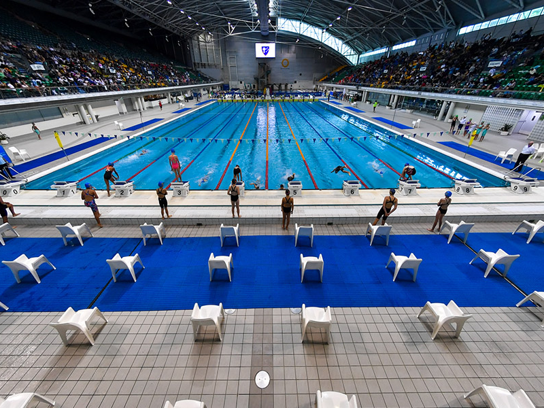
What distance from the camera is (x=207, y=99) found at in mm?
38988

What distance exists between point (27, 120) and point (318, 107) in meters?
27.8

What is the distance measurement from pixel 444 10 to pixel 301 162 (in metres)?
26.6

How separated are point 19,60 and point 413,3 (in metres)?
35.0

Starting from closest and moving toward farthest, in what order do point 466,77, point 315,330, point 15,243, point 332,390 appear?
point 332,390 < point 315,330 < point 15,243 < point 466,77

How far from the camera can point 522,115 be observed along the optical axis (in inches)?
545

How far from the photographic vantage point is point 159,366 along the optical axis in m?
3.10

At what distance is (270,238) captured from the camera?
18.9 feet

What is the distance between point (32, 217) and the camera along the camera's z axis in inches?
243

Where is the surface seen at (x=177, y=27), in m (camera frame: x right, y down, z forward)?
(-14.51, -27.22, 34.64)

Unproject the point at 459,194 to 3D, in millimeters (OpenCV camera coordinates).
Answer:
(6305, -335, 7645)

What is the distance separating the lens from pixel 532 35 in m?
17.1

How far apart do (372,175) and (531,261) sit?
6.26 m

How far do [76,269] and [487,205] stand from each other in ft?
35.6

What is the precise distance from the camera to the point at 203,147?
46.2ft

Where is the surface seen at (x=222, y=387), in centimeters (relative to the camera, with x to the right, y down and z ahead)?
(-63, 236, 289)

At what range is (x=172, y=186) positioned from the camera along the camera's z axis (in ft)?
24.5

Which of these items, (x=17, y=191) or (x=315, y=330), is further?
(x=17, y=191)

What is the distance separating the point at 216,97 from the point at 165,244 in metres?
38.6

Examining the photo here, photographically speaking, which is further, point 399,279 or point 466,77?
point 466,77

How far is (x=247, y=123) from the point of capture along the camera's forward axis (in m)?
20.5

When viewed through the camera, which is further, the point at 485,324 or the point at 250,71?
the point at 250,71

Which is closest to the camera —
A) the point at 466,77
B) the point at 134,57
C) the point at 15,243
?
the point at 15,243
